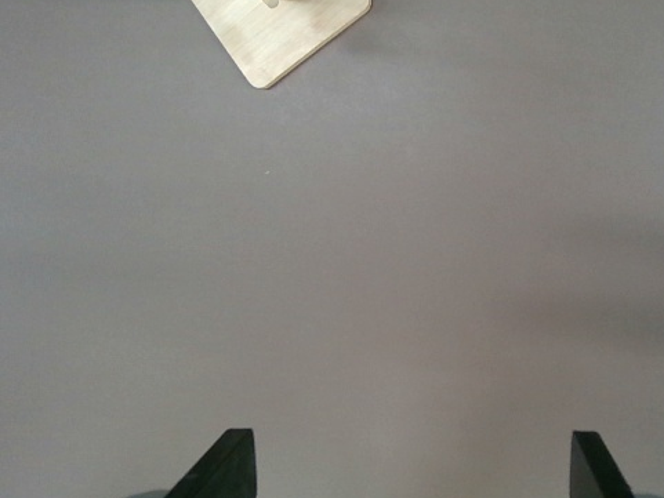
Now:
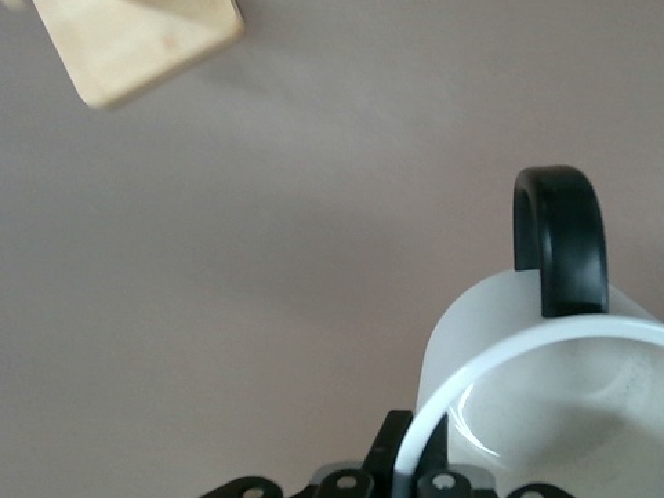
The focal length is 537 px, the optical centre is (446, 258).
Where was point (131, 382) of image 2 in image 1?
[322, 304]
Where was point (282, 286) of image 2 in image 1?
[434, 202]
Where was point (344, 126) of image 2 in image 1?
[465, 66]
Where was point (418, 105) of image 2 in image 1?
[521, 39]
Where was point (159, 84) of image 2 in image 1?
[310, 61]
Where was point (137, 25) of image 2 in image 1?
[289, 16]
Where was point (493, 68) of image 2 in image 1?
out of view
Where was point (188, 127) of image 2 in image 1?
[339, 91]
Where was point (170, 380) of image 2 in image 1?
[354, 295]
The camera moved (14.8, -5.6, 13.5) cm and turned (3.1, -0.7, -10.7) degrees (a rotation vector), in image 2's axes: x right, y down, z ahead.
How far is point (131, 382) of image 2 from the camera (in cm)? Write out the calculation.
In image 1: (322, 304)
Lens distortion: small
Corrected for the turn = (322, 304) rotated by (-3.1, 0.7, 10.7) degrees = (319, 310)
Parallax in x = 319 − 131 = 188 px
Pixels from centre = 319 − 446 = -127 px
Depth = (focal length × move right − pixels from centre × move ahead) / parallax = (537 × 14.8 − (-127) × 13.5) / 188 = (7947.6 − (-1714.5)) / 188 = 9662.1 / 188 = 51.4 cm
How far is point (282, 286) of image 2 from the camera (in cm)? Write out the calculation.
In image 1: (434, 202)
Lens distortion: small
Corrected for the turn = (434, 202) rotated by (-3.1, 0.7, 10.7) degrees = (448, 230)
Parallax in x = 448 − 282 = 166 px
Pixels from centre = 448 − 446 = 2 px
Depth = (focal length × move right − pixels from centre × move ahead) / parallax = (537 × 14.8 − 2 × 13.5) / 166 = (7947.6 − 27) / 166 = 7920.6 / 166 = 47.7 cm
